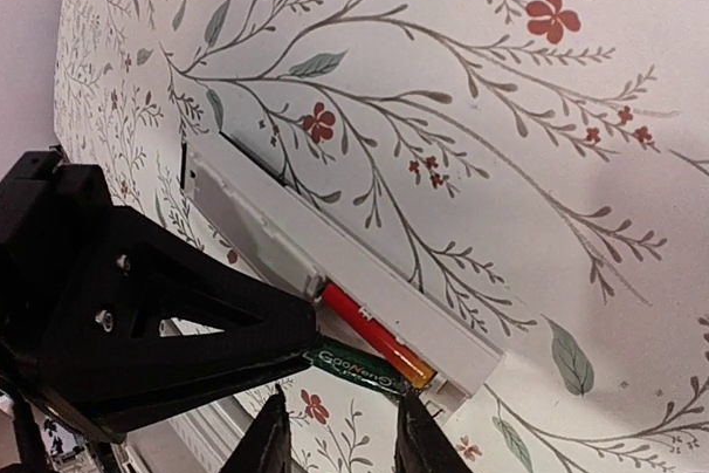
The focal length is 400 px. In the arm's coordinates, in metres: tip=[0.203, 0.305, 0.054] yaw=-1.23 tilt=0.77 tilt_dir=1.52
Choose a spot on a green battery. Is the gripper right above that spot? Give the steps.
Green battery: at (370, 371)
Where the gripper would land: (393, 370)
Offset right in the image: about -0.006 m
Offset up in the image: about -0.002 m
Image right, in the arm's axes = (cos(yaw), sin(yaw)) = (cos(-1.23), sin(-1.23)) = (0.334, -0.942)
Image up, in the arm's axes = (-sin(yaw), cos(yaw)) = (0.942, 0.334)
Move = offset right * image right + offset up * image up = -0.006 * (0.334, -0.942) + (-0.002) * (0.942, 0.334) = (-0.004, 0.005) m
Target = tip + move = (0.203, 0.305) + (-0.004, 0.005) = (0.199, 0.310) m
Length of the move = sqrt((-0.004)^2 + 0.005^2) = 0.006 m
Lined up (within 0.02 m)? 0.006 < 0.02, so yes
